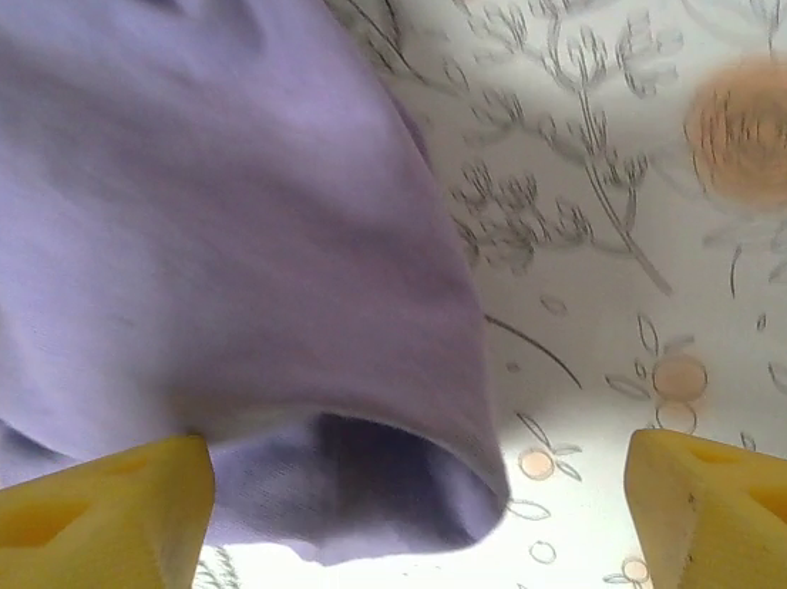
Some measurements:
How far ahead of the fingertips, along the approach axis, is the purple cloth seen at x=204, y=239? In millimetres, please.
approximately 23 mm
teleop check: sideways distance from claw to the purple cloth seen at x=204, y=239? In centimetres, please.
left: 3.9 cm
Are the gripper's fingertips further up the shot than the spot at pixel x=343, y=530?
yes
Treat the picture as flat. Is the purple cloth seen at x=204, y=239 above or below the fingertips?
above
